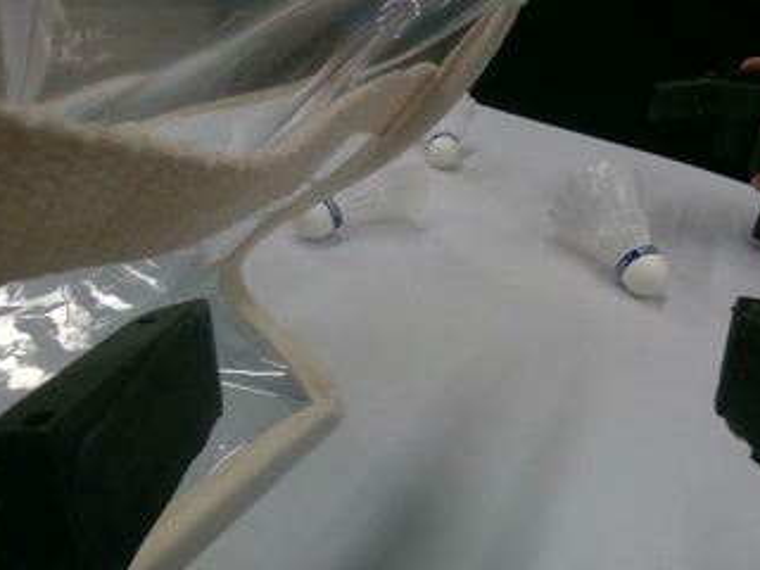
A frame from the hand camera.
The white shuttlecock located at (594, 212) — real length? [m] 0.069 metres
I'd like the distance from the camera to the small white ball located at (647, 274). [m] 0.286 metres
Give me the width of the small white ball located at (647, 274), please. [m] 0.024 metres
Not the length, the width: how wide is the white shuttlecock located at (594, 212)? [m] 0.048 metres
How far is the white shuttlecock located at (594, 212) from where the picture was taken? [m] 0.308 metres
